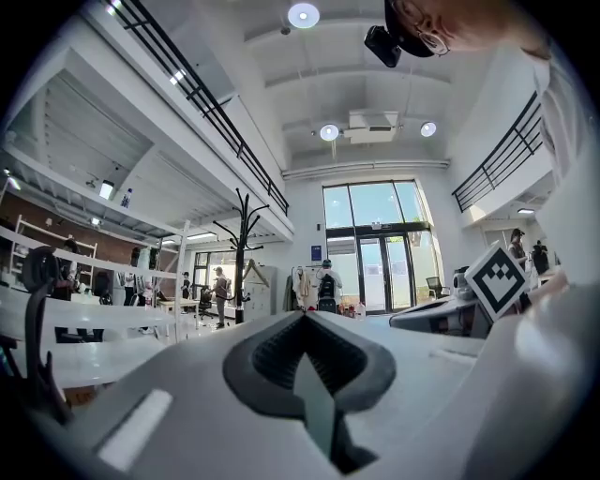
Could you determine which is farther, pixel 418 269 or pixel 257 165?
pixel 418 269

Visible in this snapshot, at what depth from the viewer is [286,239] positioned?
4.114 meters

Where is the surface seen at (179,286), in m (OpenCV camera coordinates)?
(-1.134, 0.435, 1.043)

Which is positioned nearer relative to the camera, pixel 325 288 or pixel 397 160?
pixel 325 288

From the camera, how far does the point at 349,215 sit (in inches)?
169.87

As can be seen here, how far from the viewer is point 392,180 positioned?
4293 millimetres

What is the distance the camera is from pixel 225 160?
1.583 metres

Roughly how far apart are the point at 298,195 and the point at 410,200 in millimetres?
3860

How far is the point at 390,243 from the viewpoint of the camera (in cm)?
387.4

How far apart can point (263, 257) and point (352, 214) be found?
3.112 m

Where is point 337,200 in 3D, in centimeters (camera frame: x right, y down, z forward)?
(118.9, -132.4, 453.7)

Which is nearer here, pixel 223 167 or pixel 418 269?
pixel 223 167

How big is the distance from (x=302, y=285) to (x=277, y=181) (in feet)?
10.659

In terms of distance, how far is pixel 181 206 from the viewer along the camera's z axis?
2.462 meters

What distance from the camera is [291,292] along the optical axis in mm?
3677

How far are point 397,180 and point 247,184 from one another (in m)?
4.974

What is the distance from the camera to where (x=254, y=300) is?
3.600 metres
